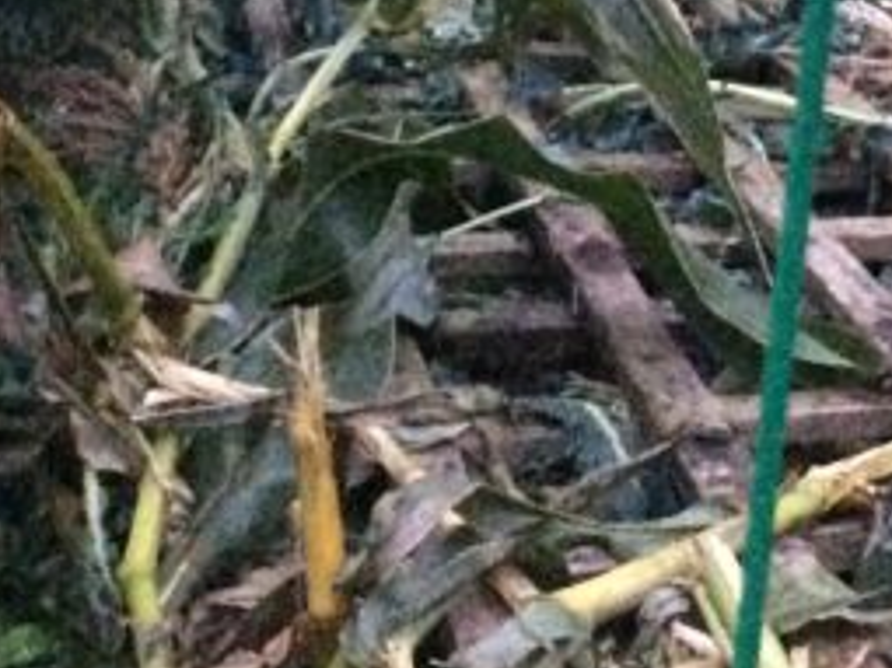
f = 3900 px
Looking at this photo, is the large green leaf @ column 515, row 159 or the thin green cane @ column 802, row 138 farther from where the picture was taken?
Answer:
The large green leaf, by depth.
